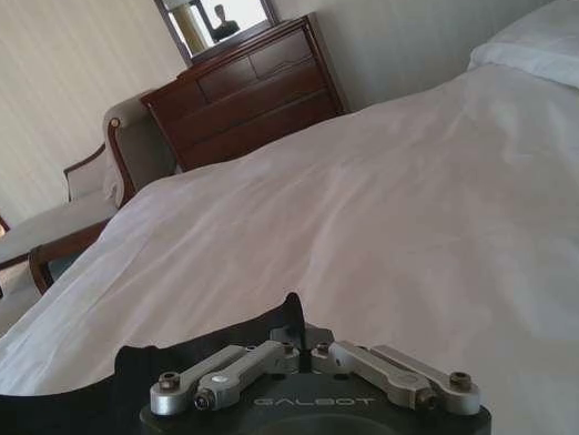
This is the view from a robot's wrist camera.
Q1. Estimate, in the real 3D scene, the distance from point (256, 269) to point (214, 112). Measure in centimeters. Format: JSON
A1. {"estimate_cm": 231}

Q2. Where along the depth axis is point (504, 310), counting from the camera? Measure in centimeters. Format: JSON
A2. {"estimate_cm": 35}

Q3. Estimate the camera's range to point (30, 190). Measure in centimeters. Format: JSON
A3. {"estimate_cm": 375}

Q4. point (256, 269) or point (214, 112) nearer to camera
Format: JSON
A4. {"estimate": "point (256, 269)"}

Q5. Distance of point (229, 37) from the lens? Measure in centimeters. Format: JSON
A5. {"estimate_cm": 297}

Q6. If I'm looking through this camera, how far away is point (290, 0)? Measure in centimeters. Format: JSON
A6. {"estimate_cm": 285}

